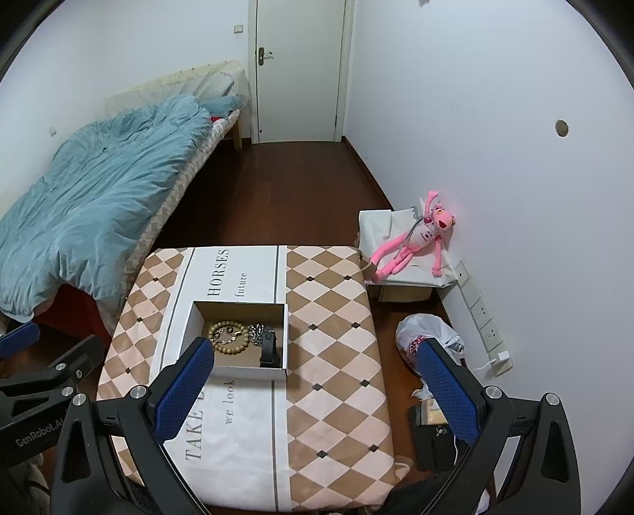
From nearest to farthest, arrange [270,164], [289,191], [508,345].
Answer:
[508,345]
[289,191]
[270,164]

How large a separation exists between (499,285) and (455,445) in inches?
22.85

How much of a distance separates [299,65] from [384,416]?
8.252 feet

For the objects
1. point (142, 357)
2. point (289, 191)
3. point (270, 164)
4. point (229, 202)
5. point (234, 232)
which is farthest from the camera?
point (270, 164)

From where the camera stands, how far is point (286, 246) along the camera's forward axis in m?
0.611

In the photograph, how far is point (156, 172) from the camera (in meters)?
0.705

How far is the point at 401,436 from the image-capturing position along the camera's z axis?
0.640m

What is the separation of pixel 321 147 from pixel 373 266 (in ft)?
6.379

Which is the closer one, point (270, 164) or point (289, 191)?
point (289, 191)

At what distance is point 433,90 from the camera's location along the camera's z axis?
0.801 meters

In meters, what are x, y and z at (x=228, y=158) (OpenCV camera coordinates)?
(-0.817, -0.929, 2.057)

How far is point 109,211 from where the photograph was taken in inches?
18.92

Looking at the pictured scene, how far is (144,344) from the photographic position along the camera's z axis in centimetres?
39.0

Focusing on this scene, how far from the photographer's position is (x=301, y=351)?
42.5 centimetres

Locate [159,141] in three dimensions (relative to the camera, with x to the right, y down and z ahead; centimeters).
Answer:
(-75.4, -57.5, 91.1)

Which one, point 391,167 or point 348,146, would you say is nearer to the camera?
point 391,167

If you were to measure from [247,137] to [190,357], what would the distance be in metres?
2.604

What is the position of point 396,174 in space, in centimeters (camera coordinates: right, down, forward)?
(46.3, -48.5, 131.9)

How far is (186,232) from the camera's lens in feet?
4.302

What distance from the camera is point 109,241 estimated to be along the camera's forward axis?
455 millimetres

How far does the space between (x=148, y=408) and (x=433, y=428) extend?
926 mm

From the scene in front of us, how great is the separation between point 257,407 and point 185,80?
2496 mm

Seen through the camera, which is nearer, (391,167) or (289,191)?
(391,167)
